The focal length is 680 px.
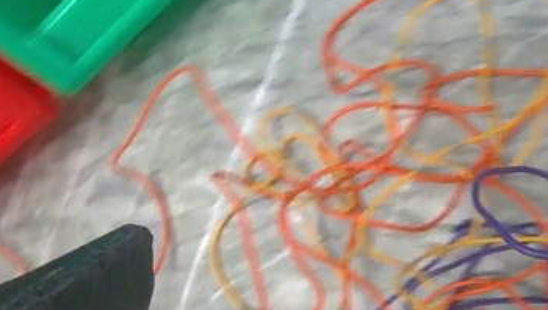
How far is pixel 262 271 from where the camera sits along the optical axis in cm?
29.0

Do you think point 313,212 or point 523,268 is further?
point 313,212

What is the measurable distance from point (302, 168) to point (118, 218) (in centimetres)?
9.4

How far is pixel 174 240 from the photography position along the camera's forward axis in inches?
12.19

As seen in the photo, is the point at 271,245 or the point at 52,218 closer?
the point at 271,245

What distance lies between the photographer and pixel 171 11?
1.041ft

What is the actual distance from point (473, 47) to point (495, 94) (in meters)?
0.021

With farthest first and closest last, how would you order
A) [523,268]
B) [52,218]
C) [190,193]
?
1. [52,218]
2. [190,193]
3. [523,268]

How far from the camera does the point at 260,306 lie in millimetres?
290

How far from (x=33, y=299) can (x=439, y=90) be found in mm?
191

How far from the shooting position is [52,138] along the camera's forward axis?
34.3cm

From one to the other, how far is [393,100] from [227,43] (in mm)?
81

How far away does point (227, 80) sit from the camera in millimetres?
302

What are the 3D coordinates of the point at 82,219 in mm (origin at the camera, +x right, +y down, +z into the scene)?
(-88, 30, 332)

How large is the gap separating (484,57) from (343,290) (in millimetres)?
108

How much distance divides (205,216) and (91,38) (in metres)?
0.088

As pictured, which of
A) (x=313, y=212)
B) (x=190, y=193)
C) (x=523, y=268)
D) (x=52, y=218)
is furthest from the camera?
(x=52, y=218)

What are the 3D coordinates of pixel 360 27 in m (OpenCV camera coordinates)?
(0.036, -0.052, 0.277)

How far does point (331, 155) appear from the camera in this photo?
27.9 centimetres

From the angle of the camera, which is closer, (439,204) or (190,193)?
(439,204)

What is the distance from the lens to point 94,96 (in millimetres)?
333

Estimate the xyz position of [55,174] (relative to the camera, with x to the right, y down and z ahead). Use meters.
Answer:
(-0.102, 0.009, 0.341)

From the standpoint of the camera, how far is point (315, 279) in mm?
279
